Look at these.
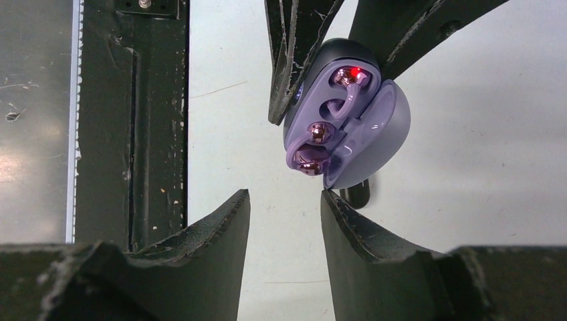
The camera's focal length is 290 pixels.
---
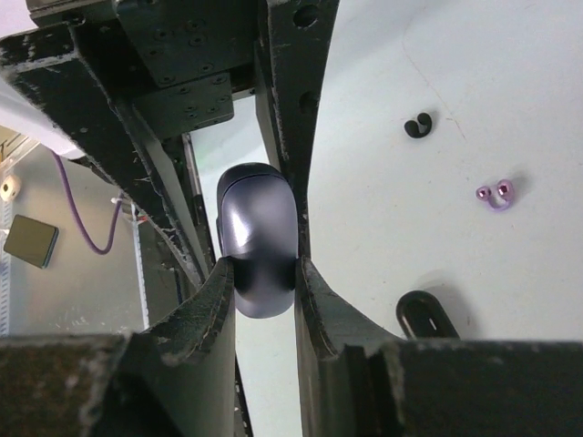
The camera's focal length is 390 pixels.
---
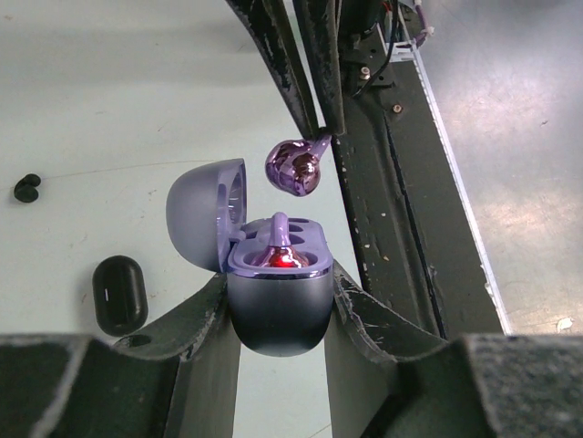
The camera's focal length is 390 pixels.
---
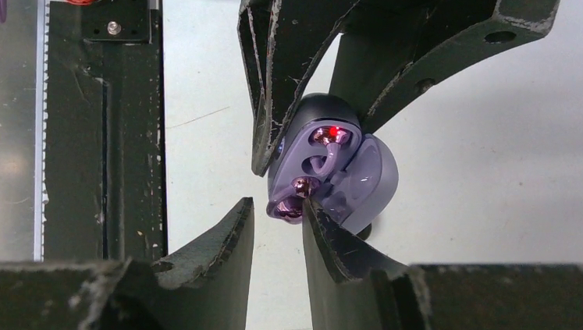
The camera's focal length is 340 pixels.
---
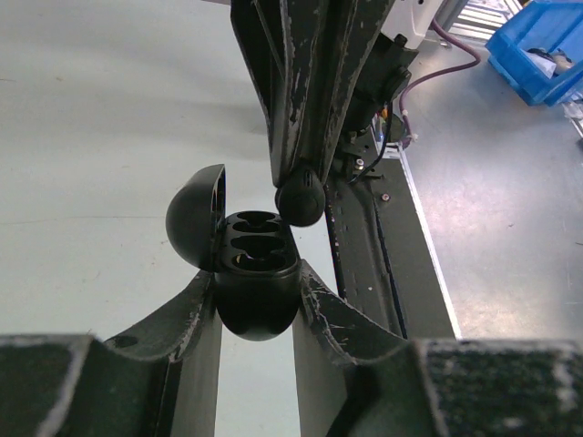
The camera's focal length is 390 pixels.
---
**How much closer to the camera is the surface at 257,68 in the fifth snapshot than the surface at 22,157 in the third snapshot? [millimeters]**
215

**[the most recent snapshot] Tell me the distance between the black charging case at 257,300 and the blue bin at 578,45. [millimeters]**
973

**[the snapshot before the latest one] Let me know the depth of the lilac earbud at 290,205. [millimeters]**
154

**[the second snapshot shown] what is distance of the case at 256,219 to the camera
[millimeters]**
133

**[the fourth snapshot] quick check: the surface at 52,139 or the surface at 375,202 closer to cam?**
surface at 375,202

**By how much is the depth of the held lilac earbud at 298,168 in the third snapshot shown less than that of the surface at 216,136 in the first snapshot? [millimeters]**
241

